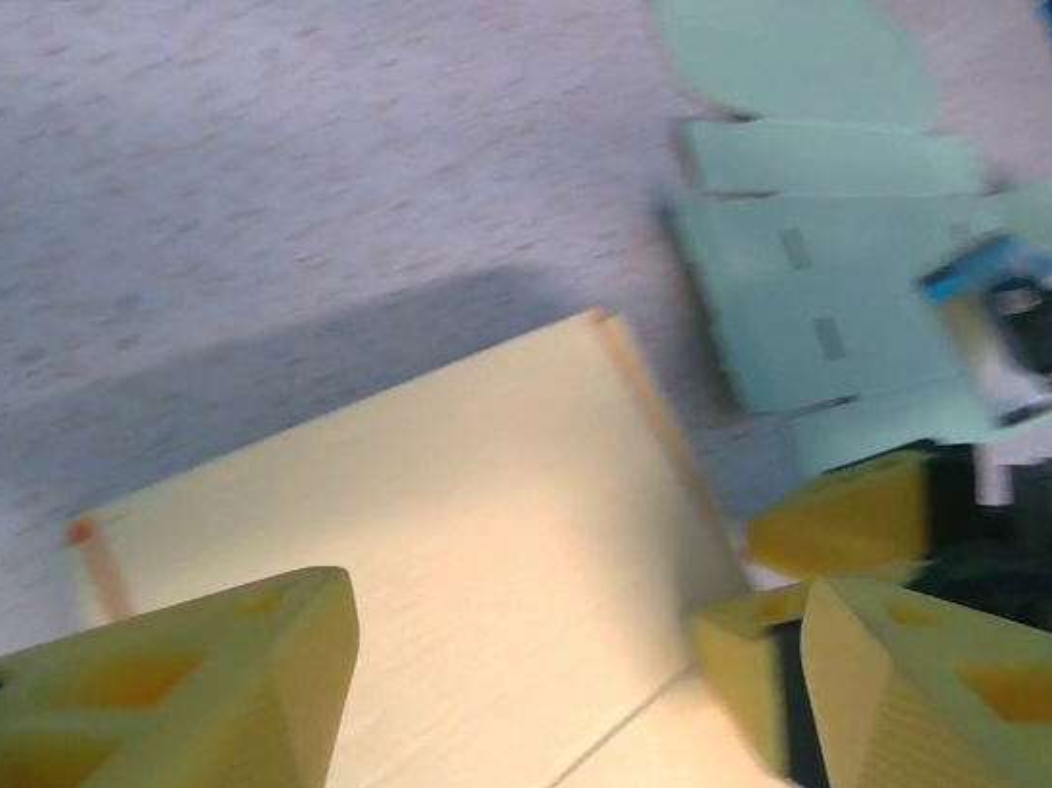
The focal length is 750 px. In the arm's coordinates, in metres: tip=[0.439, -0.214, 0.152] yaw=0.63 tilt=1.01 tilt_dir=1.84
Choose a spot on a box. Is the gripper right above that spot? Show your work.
Box: at (435, 528)
Going straight down, the gripper lands at: (373, 643)
Gap right in the image ≈ 0.011 m
Gap up in the image ≈ 0.028 m
Image right, in the arm's axes = (cos(yaw), sin(yaw)) = (cos(0.63), sin(0.63)) = (0.808, 0.589)
Image up, in the arm's axes = (-sin(yaw), cos(yaw)) = (-0.589, 0.808)
Move = gap right * image right + gap up * image up = 0.011 * (0.808, 0.589) + 0.028 * (-0.589, 0.808) = (-0.008, 0.029) m
Goal = tip + move = (0.439, -0.214) + (-0.008, 0.029) = (0.431, -0.185) m
Distance to move = sqrt((-0.008)^2 + 0.029^2) = 0.030 m
Lined up (within 0.02 m)? 0.030 >= 0.02, so no
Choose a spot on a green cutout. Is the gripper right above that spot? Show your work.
Green cutout: at (819, 241)
Going straight down, the gripper lands at: (373, 643)
Gap right in the image ≈ 0.202 m
Gap up in the image ≈ 0.188 m
Image right, in the arm's axes = (cos(yaw), sin(yaw)) = (cos(0.63), sin(0.63)) = (0.808, 0.589)
Image up, in the arm's axes = (-sin(yaw), cos(yaw)) = (-0.589, 0.808)
Move = gap right * image right + gap up * image up = 0.202 * (0.808, 0.589) + 0.188 * (-0.589, 0.808) = (0.052, 0.271) m
Goal = tip + move = (0.439, -0.214) + (0.052, 0.271) = (0.491, 0.057) m
Distance to move = sqrt(0.052^2 + 0.271^2) = 0.276 m
Lined up (within 0.02 m)? 0.276 >= 0.02, so no
